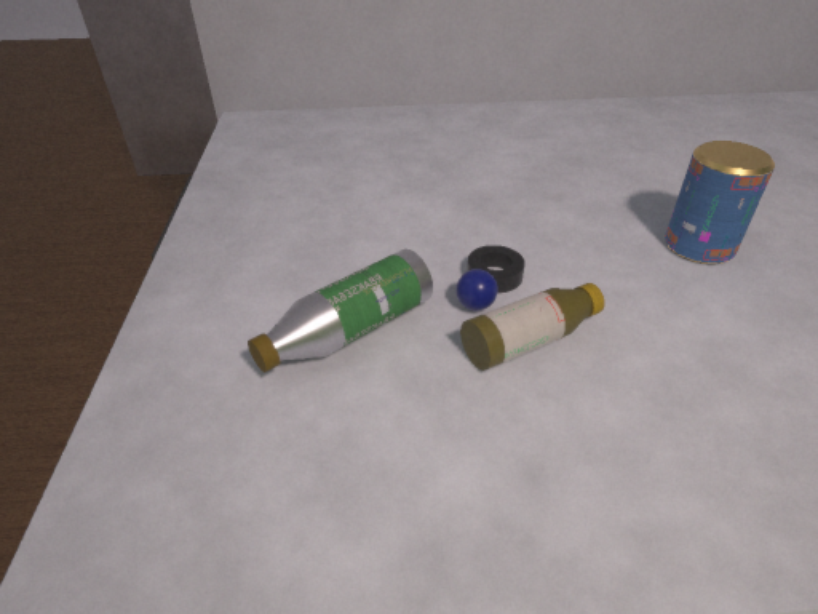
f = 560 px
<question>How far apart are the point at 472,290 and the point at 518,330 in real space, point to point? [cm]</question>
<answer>7 centimeters.</answer>
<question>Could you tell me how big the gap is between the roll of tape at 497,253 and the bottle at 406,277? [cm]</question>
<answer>6 centimeters.</answer>
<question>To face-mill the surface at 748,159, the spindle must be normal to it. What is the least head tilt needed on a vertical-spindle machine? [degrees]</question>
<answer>0°.</answer>
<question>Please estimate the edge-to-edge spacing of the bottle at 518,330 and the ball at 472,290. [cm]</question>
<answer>2 centimeters.</answer>
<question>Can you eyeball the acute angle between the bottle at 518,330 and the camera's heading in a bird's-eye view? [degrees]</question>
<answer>62°.</answer>
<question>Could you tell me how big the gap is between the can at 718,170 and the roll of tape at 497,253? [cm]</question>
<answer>17 centimeters.</answer>
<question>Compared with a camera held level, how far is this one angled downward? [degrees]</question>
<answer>40°.</answer>
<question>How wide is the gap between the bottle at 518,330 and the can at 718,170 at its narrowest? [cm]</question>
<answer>15 centimeters.</answer>
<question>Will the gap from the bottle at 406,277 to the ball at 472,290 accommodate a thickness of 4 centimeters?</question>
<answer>No.</answer>
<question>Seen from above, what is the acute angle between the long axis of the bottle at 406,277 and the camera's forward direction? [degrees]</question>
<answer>50°.</answer>
